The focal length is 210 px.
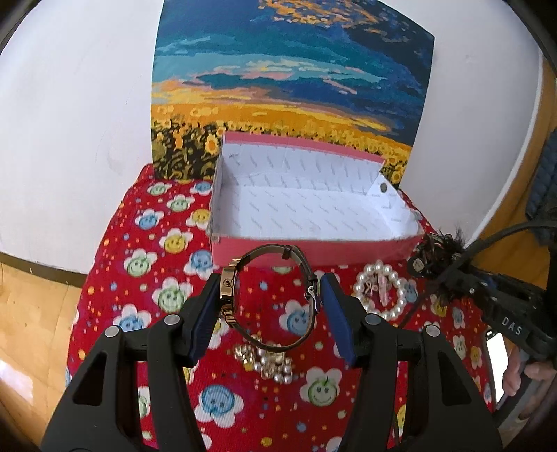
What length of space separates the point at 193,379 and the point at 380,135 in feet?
1.501

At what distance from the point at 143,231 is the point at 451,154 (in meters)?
0.737

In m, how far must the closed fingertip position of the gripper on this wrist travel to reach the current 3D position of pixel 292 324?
0.090

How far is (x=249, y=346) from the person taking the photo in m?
0.163

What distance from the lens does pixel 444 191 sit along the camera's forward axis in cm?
51.6

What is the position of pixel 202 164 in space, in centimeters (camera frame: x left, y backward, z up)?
(11.6, -33.7, 9.7)

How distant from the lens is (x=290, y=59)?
10.09 inches

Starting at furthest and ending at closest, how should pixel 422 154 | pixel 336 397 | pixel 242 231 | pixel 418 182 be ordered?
pixel 418 182 → pixel 422 154 → pixel 242 231 → pixel 336 397

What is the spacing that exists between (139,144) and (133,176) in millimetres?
75

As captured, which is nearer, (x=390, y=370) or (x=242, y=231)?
(x=390, y=370)

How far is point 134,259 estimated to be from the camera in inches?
8.22

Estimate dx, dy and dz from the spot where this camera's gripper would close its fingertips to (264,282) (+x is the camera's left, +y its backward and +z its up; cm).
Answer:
(0.7, -9.1, -2.9)

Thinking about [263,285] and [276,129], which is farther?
[276,129]

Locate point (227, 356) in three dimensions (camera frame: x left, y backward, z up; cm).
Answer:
(3.8, -15.8, -11.7)

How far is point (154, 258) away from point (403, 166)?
488 mm

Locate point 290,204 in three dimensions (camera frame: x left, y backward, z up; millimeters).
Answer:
(-29, -330, 28)

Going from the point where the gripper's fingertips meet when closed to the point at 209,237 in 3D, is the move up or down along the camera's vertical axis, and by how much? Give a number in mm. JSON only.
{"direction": "up", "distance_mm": 21}

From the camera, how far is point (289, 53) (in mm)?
249

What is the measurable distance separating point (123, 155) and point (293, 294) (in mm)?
413

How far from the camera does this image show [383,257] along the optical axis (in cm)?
25.3

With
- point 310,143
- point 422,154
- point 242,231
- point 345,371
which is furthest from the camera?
point 422,154

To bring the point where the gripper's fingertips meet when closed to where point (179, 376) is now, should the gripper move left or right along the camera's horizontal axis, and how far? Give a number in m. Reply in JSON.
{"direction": "left", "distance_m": 0.027}

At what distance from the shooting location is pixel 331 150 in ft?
1.057

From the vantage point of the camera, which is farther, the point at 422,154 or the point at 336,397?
the point at 422,154

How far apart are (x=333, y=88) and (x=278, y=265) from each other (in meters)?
0.287

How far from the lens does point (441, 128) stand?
37.9 cm

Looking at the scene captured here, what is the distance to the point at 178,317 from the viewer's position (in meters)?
0.072
